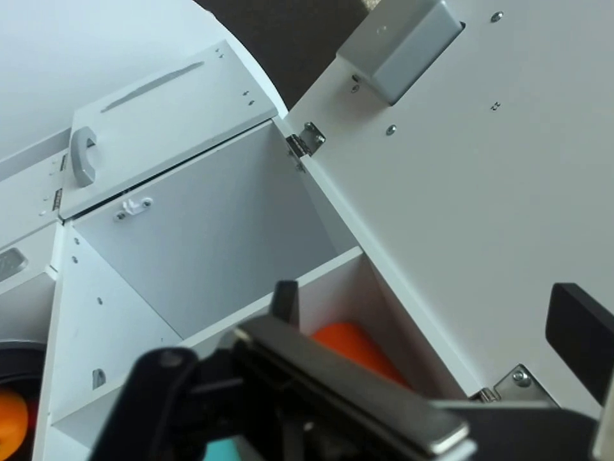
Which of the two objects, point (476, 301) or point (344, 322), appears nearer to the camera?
point (476, 301)

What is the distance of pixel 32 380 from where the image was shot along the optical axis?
17.80 inches

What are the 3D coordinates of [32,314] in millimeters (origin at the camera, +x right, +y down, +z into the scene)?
(-255, 78, 456)

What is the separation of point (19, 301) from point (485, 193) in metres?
0.414

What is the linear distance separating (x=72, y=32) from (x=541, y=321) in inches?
29.86

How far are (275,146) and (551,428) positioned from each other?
0.469 metres

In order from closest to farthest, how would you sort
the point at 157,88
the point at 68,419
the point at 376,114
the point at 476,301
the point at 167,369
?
the point at 167,369
the point at 476,301
the point at 68,419
the point at 376,114
the point at 157,88

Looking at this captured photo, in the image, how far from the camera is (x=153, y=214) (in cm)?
53.2

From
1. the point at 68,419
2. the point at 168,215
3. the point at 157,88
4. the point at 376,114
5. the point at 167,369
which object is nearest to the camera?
the point at 167,369

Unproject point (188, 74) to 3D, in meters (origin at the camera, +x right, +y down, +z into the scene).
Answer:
(-0.168, -0.222, 0.683)

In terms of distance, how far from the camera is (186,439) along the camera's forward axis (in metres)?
0.088

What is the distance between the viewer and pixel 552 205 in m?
0.253

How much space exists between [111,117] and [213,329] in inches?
17.32

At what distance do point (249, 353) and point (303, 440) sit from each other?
0.024 m

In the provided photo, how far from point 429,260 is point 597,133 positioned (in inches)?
4.71

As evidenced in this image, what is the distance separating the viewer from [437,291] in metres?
0.276

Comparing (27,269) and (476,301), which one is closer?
(476,301)

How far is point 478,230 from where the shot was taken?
27.9cm

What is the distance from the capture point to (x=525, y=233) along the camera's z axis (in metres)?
0.257

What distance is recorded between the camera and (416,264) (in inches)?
11.68

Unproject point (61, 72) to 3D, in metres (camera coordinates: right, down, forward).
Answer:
(-0.370, -0.239, 0.741)

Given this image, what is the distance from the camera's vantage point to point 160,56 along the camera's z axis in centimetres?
76.9

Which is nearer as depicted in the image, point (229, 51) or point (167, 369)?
point (167, 369)
